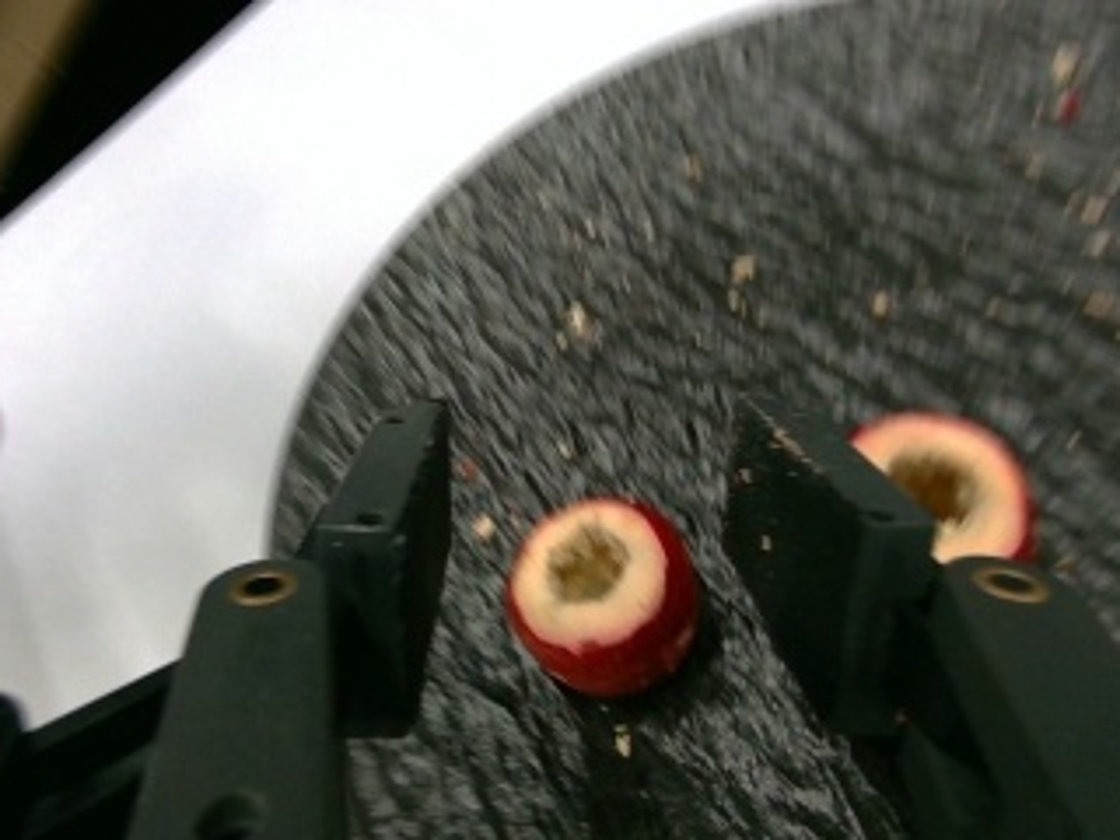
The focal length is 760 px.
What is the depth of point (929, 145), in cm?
15.3
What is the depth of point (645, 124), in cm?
18.8
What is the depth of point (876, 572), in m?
0.069
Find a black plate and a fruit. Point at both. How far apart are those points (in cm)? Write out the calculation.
Black plate: at (1016, 264), depth ≈ 13.4 cm
Fruit: at (603, 586), depth ≈ 11.6 cm
Gap across the image ≈ 9.2 cm
Depth gap = 13.4 - 11.6 = 1.8 cm
Straight-line distance = sqrt(gap across the image^2 + depth gap^2) = sqrt(9.2^2 + 1.8^2) = 9.4 cm
